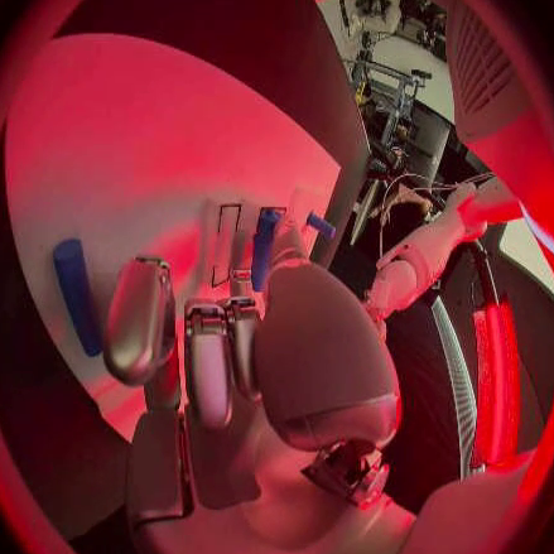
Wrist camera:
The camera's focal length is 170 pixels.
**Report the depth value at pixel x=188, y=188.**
~8.8 cm.

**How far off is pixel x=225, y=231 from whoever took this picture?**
~11.3 cm.

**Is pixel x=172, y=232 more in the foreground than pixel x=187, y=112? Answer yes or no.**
No.

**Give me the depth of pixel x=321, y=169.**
~22.4 cm.

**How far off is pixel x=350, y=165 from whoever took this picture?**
~34.3 cm.

